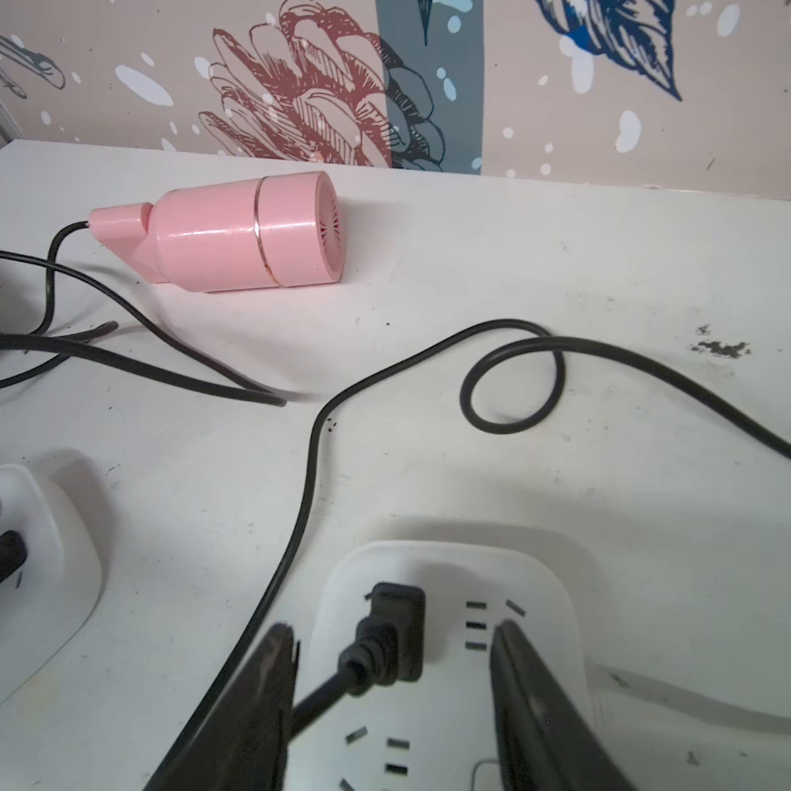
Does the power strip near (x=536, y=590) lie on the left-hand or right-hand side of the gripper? right
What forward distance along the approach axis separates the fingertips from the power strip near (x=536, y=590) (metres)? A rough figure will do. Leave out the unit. 0.06
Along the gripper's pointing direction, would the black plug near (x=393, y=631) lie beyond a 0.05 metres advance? No.
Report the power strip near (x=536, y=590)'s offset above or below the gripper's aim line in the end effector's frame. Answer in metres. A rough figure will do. down: 0.05
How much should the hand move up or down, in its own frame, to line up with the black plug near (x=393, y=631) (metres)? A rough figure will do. down: 0.03
